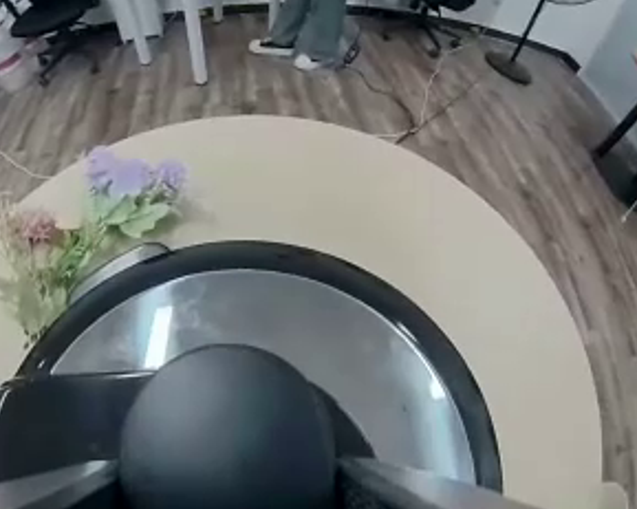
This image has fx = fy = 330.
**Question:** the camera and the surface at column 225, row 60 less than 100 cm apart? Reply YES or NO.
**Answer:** NO

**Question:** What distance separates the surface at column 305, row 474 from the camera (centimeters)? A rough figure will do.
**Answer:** roughly 9 cm

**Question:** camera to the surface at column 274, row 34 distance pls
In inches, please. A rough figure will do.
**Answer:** roughly 79 in

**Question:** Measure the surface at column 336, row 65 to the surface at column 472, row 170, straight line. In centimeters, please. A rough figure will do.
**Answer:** roughly 108 cm

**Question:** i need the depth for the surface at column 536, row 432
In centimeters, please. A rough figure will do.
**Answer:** roughly 37 cm

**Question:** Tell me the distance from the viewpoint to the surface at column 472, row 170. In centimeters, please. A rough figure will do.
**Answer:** roughly 177 cm

